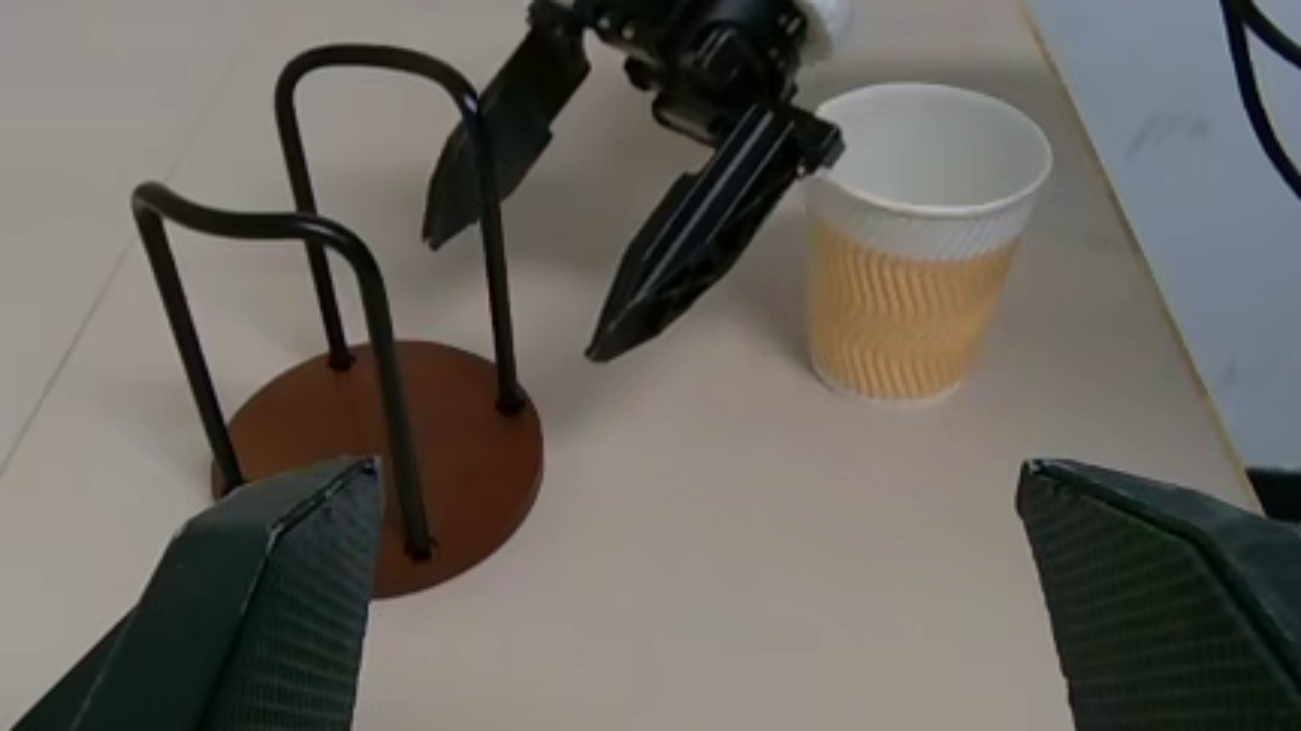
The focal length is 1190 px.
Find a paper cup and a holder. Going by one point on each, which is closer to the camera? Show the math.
Paper cup: at (919, 215), depth ≈ 32.4 cm
Holder: at (448, 415), depth ≈ 38.9 cm
Compare the depths: 32.4 < 38.9
Answer: paper cup
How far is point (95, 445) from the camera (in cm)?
39.6
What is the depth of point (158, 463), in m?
0.389
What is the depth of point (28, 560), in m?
0.365
